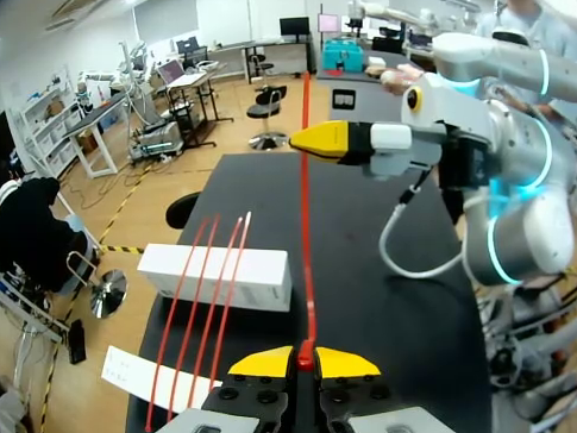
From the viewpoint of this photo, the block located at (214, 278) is 38 cm away.
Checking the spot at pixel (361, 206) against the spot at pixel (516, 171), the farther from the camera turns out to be the spot at pixel (361, 206).
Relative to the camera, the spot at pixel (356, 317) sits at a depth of 42 cm.
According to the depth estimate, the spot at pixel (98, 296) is 131 cm from the camera.
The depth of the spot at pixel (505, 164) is 19 cm.
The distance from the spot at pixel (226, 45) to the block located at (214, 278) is 528 cm.
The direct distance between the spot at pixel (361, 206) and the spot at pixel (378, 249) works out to 14 cm.
